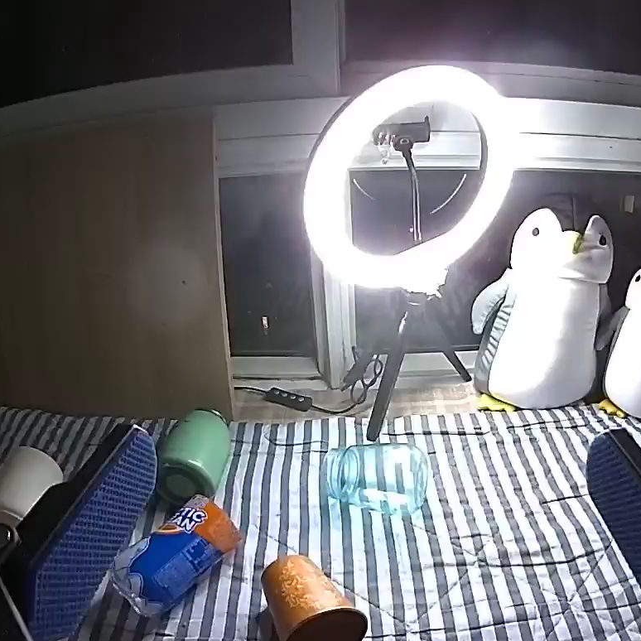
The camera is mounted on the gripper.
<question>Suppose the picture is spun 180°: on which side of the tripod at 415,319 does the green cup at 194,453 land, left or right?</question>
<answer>right</answer>
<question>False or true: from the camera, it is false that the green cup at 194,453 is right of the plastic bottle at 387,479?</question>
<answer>true</answer>
